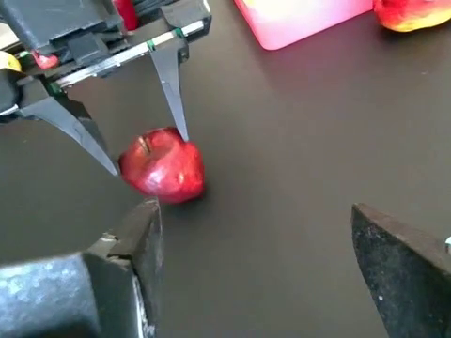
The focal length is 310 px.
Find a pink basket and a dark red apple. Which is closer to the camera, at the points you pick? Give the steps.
Pink basket: at (284, 20), depth ≈ 36.1 cm
Dark red apple: at (161, 165), depth ≈ 25.1 cm
Compare the depths: 25.1 < 36.1
Answer: dark red apple
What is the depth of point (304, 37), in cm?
38.8
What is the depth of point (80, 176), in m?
0.361
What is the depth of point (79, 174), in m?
0.364
